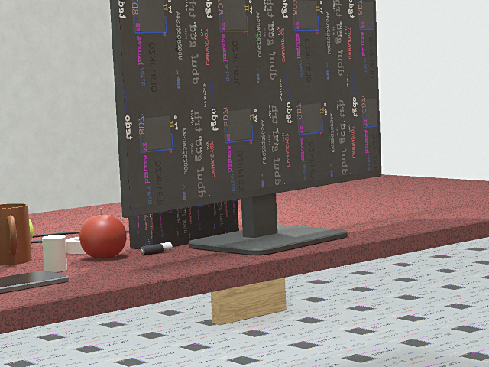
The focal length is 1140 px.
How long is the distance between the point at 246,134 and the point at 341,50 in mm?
270

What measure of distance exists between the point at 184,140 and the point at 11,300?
37.5 centimetres

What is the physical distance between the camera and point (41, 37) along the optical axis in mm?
5552

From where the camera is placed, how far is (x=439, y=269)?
190.19 inches

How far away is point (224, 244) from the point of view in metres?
1.750

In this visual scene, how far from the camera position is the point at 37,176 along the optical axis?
5.562 meters

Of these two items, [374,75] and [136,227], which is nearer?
[136,227]

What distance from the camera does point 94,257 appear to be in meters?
1.720

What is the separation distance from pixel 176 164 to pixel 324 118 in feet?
1.108

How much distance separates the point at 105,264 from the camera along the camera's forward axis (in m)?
1.678

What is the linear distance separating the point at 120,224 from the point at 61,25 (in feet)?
13.368

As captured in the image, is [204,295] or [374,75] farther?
[204,295]

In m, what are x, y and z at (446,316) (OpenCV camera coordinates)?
(0.701, 0.460, 3.951)

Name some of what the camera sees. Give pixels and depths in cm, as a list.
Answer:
- battery (156, 248): 174.4 cm
- cylinder (54, 253): 162.3 cm

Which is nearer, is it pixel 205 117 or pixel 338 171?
pixel 205 117

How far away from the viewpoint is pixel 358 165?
1965 mm

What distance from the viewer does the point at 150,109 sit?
1623 millimetres

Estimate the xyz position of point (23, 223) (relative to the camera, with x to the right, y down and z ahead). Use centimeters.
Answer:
(-33.4, 6.0, 171.9)
